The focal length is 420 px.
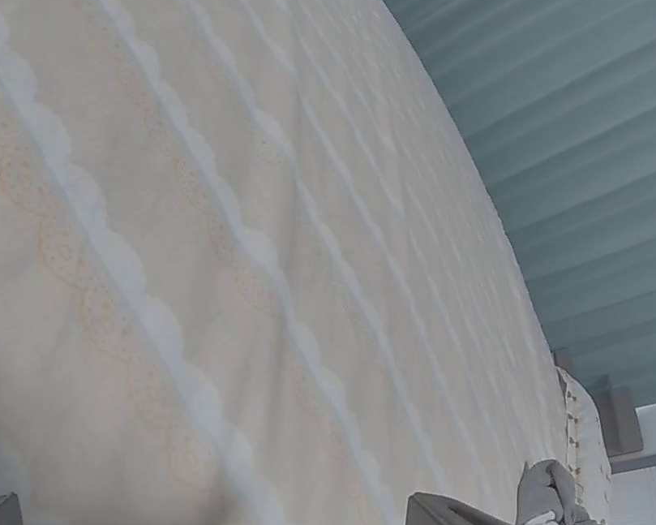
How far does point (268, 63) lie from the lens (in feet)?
0.98

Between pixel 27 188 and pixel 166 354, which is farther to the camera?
pixel 166 354

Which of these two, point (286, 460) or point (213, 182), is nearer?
point (286, 460)

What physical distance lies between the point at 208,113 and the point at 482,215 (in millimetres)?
800

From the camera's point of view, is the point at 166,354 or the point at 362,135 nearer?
the point at 166,354

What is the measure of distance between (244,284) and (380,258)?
0.542ft

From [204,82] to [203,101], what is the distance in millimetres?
17

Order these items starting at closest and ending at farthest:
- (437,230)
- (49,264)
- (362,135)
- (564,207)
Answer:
(49,264), (362,135), (437,230), (564,207)

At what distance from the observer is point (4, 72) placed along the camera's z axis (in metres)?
0.12

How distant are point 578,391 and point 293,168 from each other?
4.607 ft

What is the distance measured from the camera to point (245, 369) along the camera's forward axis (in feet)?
0.57

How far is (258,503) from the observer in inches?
6.05

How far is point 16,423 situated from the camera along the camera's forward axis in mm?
89

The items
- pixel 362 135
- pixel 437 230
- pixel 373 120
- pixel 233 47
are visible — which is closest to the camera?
pixel 233 47

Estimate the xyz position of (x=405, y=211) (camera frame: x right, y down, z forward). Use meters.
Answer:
(0.079, -0.051, 0.432)

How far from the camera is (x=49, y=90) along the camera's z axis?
0.446 feet

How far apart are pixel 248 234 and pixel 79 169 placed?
0.295ft

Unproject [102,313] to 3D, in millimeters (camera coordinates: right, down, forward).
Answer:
(-75, 17, 127)

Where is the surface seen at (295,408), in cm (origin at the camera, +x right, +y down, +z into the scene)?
(-1.4, 6.8, 19.2)

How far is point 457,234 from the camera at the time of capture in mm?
618

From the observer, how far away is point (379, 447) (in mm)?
245

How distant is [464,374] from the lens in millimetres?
432

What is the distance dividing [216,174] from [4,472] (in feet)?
0.53
